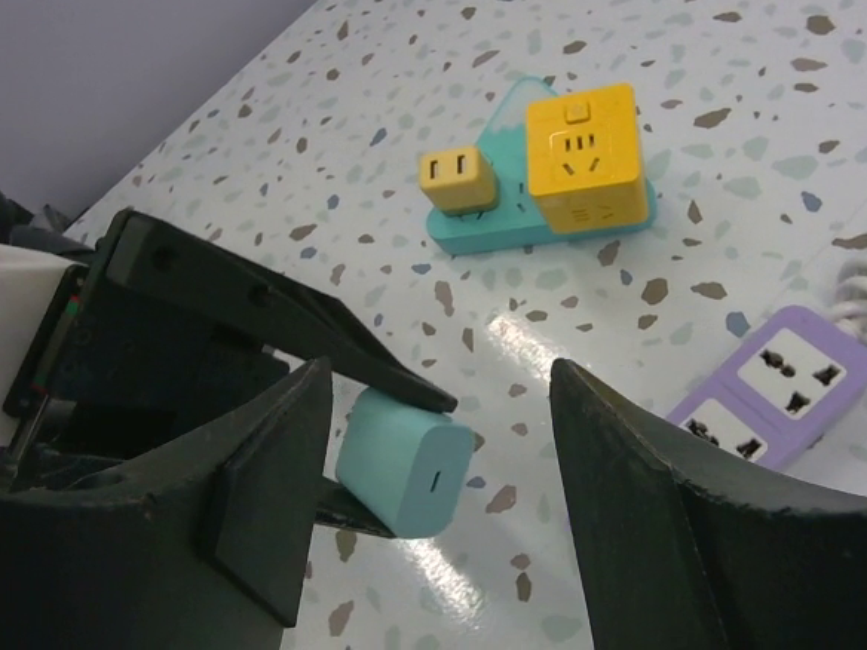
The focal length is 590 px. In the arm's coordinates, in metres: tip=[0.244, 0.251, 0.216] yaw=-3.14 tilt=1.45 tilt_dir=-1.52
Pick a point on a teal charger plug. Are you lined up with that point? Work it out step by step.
Teal charger plug: at (406, 456)
Where the gripper would land if it went straight down: (583, 526)
Error right in the image: about -0.031 m
Error up in the image: about -0.004 m
Image right, in the arm's axes = (cos(yaw), sin(yaw)) = (cos(-3.14), sin(-3.14)) = (-1.000, -0.002)
Image up, in the arm's axes = (-sin(yaw), cos(yaw)) = (0.002, -1.000)
Move = error right * image right + error up * image up = -0.031 * (-1.000, -0.002) + (-0.004) * (0.002, -1.000) = (0.031, 0.004) m
Target = tip + move = (0.244, 0.251) + (0.031, 0.004) = (0.275, 0.255) m
Length of the move = sqrt(0.031^2 + 0.004^2) = 0.031 m
Lined up (within 0.02 m)? 0.031 >= 0.02, so no
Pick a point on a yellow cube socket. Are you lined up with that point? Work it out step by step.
Yellow cube socket: at (584, 149)
Where the gripper would land if it went straight down: (583, 526)
Error right in the image: about 0.039 m
Error up in the image: about 0.170 m
Image right, in the arm's axes = (cos(yaw), sin(yaw)) = (cos(-3.14), sin(-3.14)) = (-1.000, -0.002)
Image up, in the arm's axes = (-sin(yaw), cos(yaw)) = (0.002, -1.000)
Move = error right * image right + error up * image up = 0.039 * (-1.000, -0.002) + 0.170 * (0.002, -1.000) = (-0.039, -0.170) m
Target = tip + move = (0.244, 0.251) + (-0.039, -0.170) = (0.205, 0.081) m
Length of the move = sqrt((-0.039)^2 + (-0.170)^2) = 0.174 m
Lined up (within 0.02 m)? 0.174 >= 0.02, so no
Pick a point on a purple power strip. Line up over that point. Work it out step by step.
Purple power strip: at (800, 371)
Where the gripper would land if it went straight down: (583, 526)
Error right in the image: about 0.115 m
Error up in the image: about 0.052 m
Image right, in the arm's axes = (cos(yaw), sin(yaw)) = (cos(-3.14), sin(-3.14)) = (-1.000, -0.002)
Image up, in the arm's axes = (-sin(yaw), cos(yaw)) = (0.002, -1.000)
Move = error right * image right + error up * image up = 0.115 * (-1.000, -0.002) + 0.052 * (0.002, -1.000) = (-0.115, -0.052) m
Target = tip + move = (0.244, 0.251) + (-0.115, -0.052) = (0.129, 0.199) m
Length of the move = sqrt((-0.115)^2 + (-0.052)^2) = 0.126 m
Lined up already (within 0.02 m)? 0.126 >= 0.02, so no
